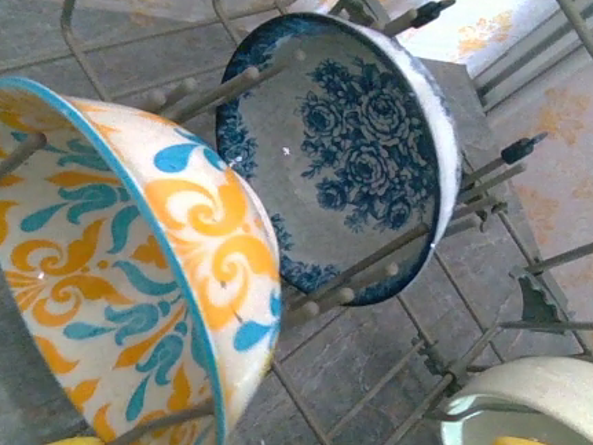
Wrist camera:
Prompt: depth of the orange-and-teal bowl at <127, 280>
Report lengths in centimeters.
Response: Around 20.3 cm

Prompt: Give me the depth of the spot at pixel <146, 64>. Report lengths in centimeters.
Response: Around 31.5 cm

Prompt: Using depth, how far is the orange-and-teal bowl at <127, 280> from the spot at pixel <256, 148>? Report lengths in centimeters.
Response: Around 9.1 cm

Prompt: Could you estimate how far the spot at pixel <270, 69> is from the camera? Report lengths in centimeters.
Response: Around 21.5 cm

